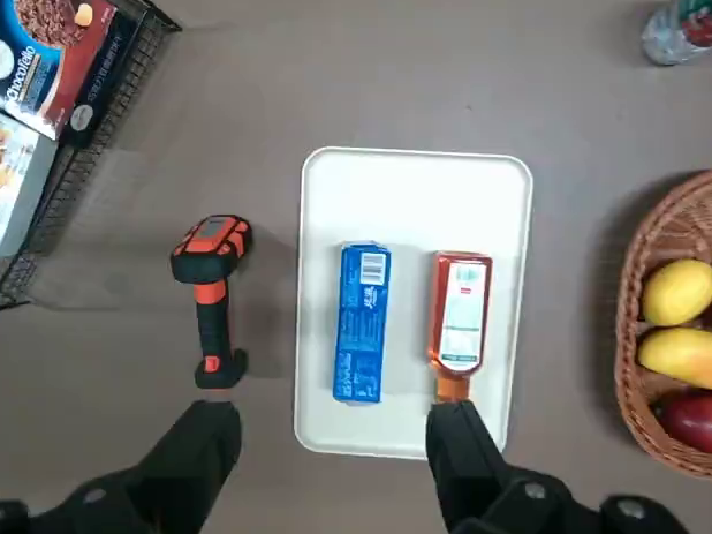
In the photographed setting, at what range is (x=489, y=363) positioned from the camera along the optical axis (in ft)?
1.772

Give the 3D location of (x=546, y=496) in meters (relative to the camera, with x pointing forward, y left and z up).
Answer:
(0.089, -0.039, -0.047)

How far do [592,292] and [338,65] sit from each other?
0.398 meters

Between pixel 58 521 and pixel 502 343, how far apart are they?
20.09 inches

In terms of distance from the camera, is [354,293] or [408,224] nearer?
[354,293]

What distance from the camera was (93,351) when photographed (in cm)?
57.8

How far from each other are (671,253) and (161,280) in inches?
23.62

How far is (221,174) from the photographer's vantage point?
1.757ft

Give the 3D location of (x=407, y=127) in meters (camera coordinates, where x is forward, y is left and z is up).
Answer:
(0.512, -0.059, 0.160)

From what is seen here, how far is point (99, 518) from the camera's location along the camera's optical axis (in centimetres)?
8.3

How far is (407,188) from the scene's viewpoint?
52.1 centimetres

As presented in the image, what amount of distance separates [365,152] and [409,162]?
52 mm

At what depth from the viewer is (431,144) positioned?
51.3cm

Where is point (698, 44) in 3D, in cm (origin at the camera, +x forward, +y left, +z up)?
(43.5, -33.8, 22.0)

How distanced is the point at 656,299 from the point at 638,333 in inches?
2.27

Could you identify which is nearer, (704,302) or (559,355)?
(704,302)

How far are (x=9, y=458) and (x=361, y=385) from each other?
0.506 m

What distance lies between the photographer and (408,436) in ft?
1.839

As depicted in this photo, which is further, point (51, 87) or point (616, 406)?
point (616, 406)

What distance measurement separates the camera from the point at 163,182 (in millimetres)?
542

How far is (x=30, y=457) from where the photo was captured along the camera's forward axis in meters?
0.604
